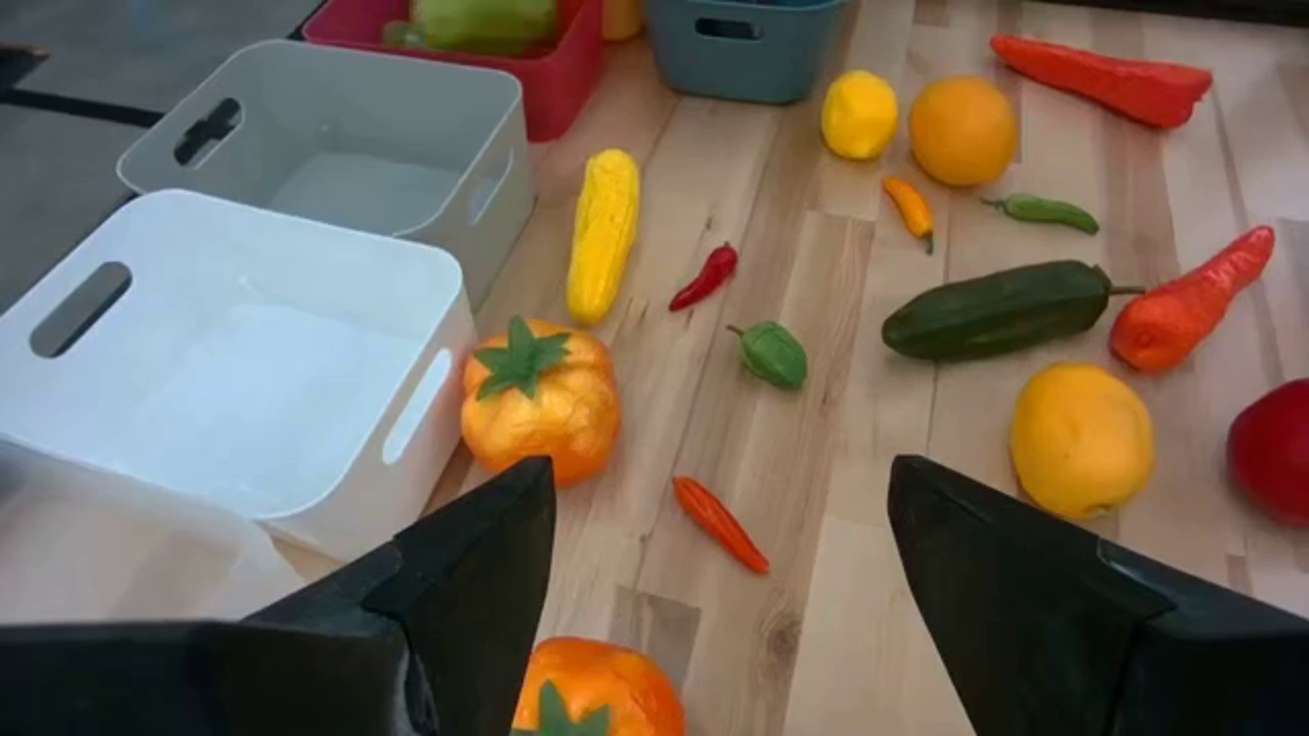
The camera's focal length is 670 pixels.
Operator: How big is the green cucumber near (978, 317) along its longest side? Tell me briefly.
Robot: Around 0.126 m long.
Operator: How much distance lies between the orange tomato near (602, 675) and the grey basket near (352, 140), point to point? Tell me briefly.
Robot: Estimated: 0.405 m.
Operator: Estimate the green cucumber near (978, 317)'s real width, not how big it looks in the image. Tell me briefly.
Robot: That'd be about 0.042 m.
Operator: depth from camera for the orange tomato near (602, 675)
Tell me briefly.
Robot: I'd say 0.226 m.
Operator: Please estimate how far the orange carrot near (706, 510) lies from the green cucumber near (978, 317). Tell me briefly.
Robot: About 0.174 m.
